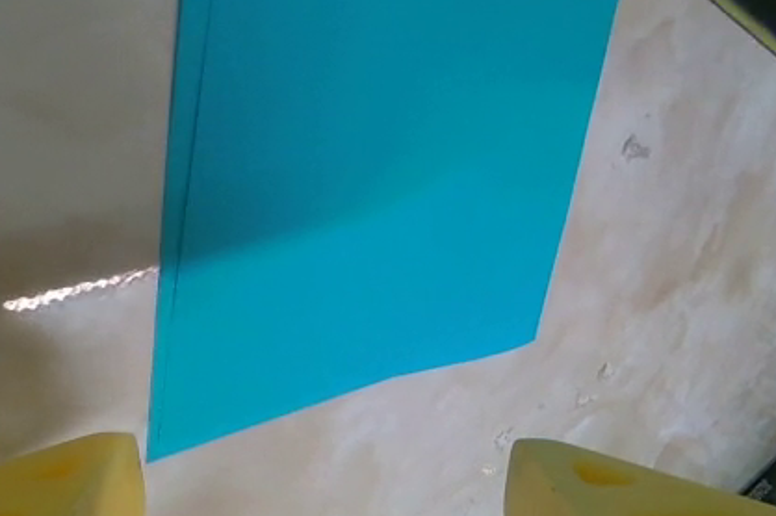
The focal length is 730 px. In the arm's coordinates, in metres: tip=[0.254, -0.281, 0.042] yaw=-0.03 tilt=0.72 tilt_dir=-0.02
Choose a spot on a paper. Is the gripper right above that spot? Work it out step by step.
Paper: at (370, 106)
Where the gripper would land: (206, 366)
Error right in the image ≈ 0.033 m
Error up in the image ≈ 0.035 m
Image right, in the arm's axes = (cos(yaw), sin(yaw)) = (cos(-0.03), sin(-0.03)) = (1.000, -0.030)
Image up, in the arm's axes = (-sin(yaw), cos(yaw)) = (0.030, 1.000)
Move = error right · image right + error up · image up = 0.033 · (1.000, -0.030) + 0.035 · (0.030, 1.000) = (0.034, 0.034) m
New position = tip + move = (0.254, -0.281) + (0.034, 0.034) = (0.288, -0.247) m
Length of the move = √(0.034² + 0.034²) = 0.048 m
Lined up (within 0.02 m)? 0.048 ≥ 0.02, so no
